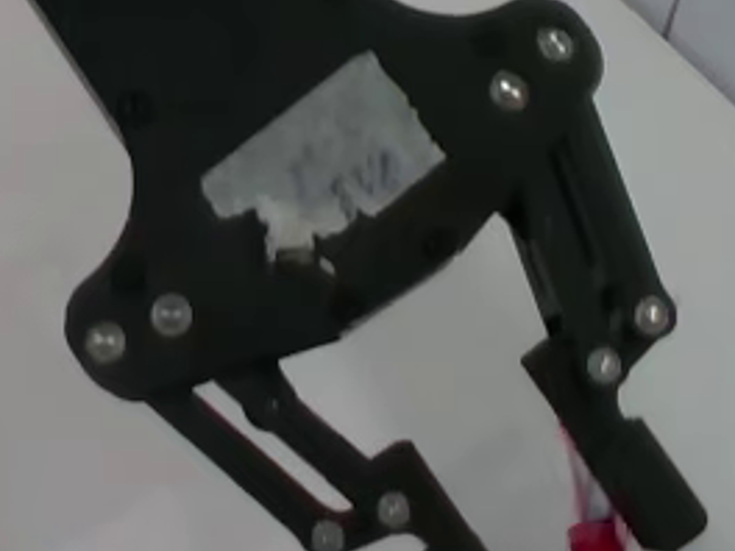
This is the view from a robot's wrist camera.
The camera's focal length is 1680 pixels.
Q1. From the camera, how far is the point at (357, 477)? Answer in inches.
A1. 10.8 inches.

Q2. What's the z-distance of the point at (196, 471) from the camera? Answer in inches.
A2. 18.2 inches.

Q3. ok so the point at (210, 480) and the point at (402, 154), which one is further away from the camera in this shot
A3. The point at (210, 480).

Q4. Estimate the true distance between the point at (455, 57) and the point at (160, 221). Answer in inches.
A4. 2.0 inches.

